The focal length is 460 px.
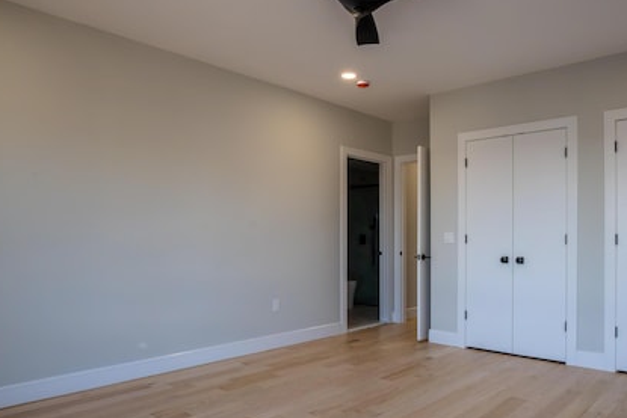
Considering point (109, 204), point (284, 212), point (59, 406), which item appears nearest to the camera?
point (59, 406)

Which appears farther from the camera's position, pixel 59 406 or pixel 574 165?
pixel 574 165

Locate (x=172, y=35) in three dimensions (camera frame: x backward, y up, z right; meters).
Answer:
(-3.81, 1.32, -1.05)

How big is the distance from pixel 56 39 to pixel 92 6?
405 millimetres

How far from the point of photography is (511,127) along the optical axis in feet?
14.1

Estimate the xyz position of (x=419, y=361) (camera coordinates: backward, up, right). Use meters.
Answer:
(-4.07, -1.39, 0.97)

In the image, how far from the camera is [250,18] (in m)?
3.44

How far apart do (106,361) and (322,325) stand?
2.27 metres

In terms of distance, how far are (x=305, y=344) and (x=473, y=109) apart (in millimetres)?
2977

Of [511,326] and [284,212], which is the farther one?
[284,212]

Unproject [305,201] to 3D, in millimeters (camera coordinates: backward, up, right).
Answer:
(-5129, 72, -62)

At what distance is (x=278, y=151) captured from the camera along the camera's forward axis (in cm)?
491

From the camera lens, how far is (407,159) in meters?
6.10

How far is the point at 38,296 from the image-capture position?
3.38 m

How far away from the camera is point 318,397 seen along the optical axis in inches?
126

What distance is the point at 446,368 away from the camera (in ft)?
12.4

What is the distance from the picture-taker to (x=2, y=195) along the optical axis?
10.8 feet

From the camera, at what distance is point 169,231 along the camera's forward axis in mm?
4063

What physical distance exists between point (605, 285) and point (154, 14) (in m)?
4.05

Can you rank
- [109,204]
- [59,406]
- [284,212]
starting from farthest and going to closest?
[284,212] → [109,204] → [59,406]

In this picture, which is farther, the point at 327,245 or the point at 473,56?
the point at 327,245

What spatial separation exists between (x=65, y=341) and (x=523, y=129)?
4.15 metres

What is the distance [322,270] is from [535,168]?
97.7 inches
